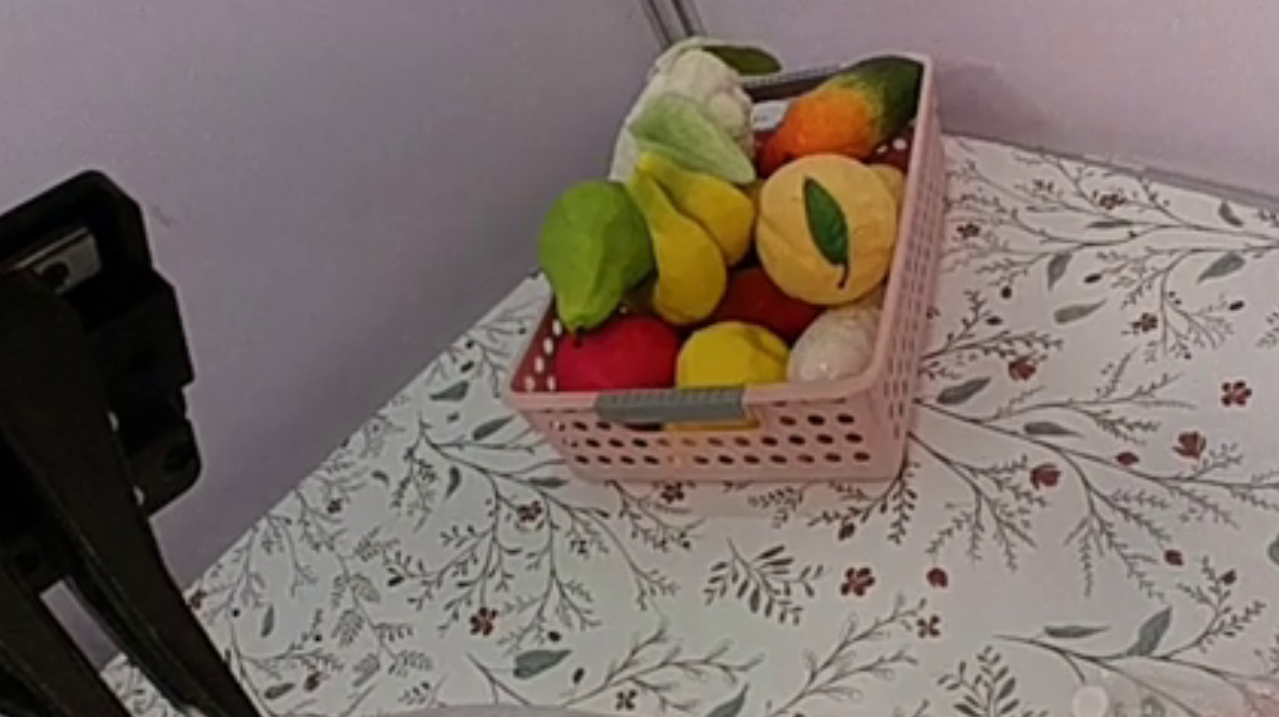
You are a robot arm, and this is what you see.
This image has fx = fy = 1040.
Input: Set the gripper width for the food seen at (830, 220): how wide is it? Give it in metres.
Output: 0.069 m
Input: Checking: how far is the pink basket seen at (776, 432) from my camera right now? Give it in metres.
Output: 0.503 m
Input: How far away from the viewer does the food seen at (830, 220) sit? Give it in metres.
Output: 0.488 m
